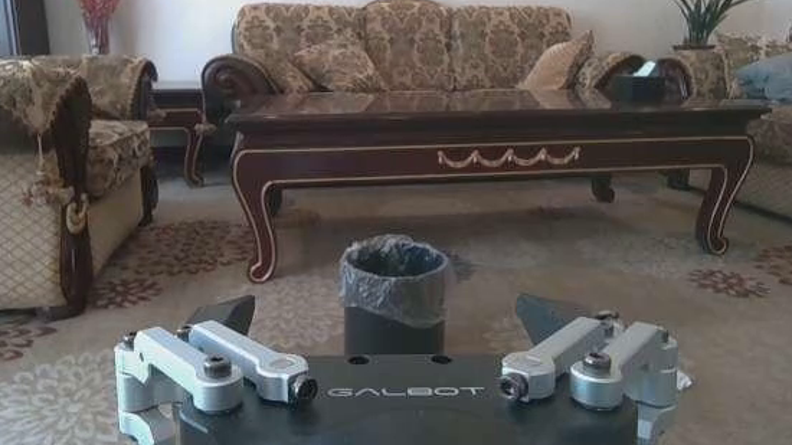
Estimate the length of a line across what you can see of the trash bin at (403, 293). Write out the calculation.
Actual span ≈ 20.2 cm
Opposite edges: (342, 295), (444, 293)
Span in the image = √((444 − 342)² + (295 − 293)²) = 102 px
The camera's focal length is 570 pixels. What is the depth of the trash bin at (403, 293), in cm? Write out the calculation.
Depth = focal length × actual span ÷ span in the image = 570 × 20.2 ÷ 102 = 112.9 cm
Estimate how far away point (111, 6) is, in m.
3.30
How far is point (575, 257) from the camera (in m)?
1.90
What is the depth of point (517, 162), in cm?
174.9
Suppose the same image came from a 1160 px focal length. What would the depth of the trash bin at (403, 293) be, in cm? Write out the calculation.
Depth = focal length × actual span ÷ span in the image = 1160 × 20.2 ÷ 102 = 229.7 cm
